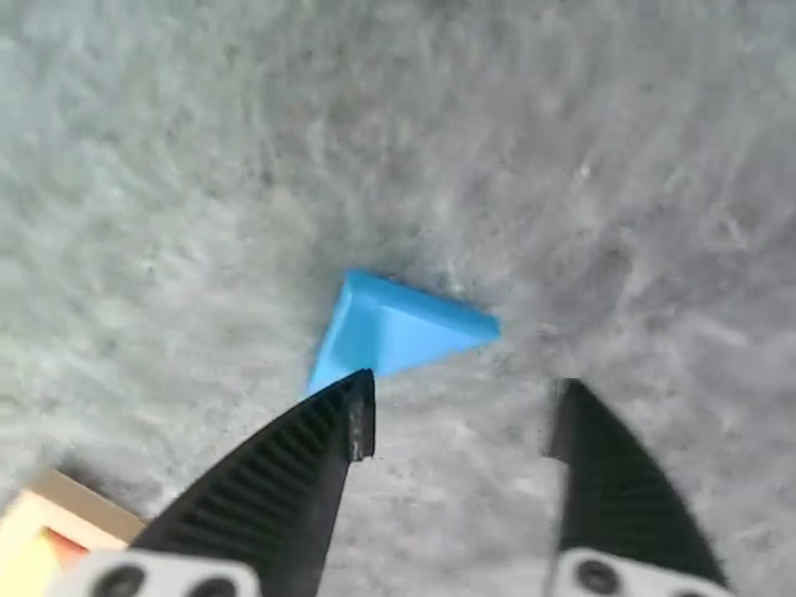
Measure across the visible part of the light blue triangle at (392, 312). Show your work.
True span ≈ 2.2 cm
Edges: (384, 280), (406, 367)
Apparent span = √((406 − 384)² + (367 − 280)²) = 90 px
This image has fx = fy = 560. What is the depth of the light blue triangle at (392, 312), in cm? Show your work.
Depth = focal length × true span ÷ apparent span = 560 × 2.2 ÷ 90 = 13.7 cm
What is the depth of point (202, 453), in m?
0.15
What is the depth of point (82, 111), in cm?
11.3
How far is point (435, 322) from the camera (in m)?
0.12
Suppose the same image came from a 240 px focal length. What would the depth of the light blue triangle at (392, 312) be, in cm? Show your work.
Depth = focal length × true span ÷ apparent span = 240 × 2.2 ÷ 90 = 5.9 cm
